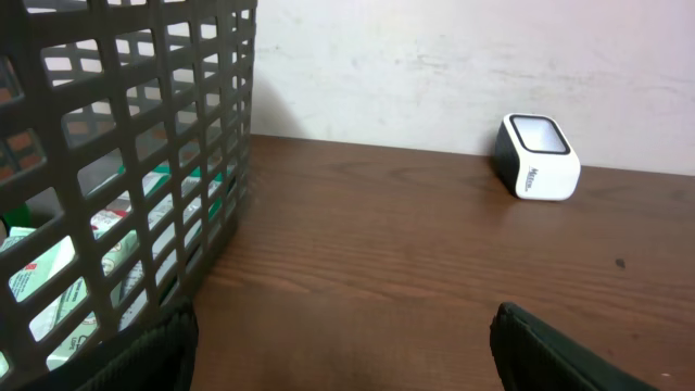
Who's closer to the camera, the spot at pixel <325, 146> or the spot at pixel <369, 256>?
The spot at pixel <369, 256>.
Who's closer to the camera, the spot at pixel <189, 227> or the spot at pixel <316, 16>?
The spot at pixel <189, 227>.
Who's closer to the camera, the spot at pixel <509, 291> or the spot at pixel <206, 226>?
The spot at pixel <206, 226>.
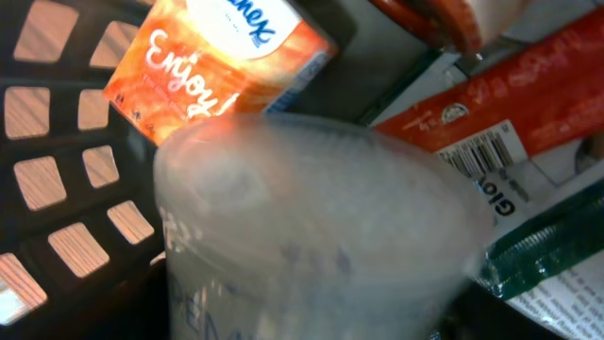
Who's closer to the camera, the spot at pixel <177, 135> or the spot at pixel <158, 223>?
The spot at pixel <177, 135>.
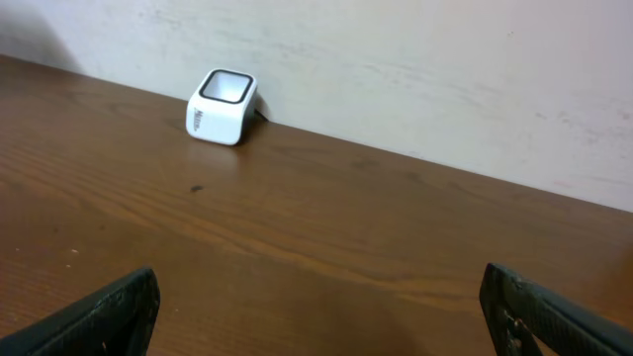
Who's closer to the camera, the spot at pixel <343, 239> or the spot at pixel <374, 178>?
The spot at pixel <343, 239>.
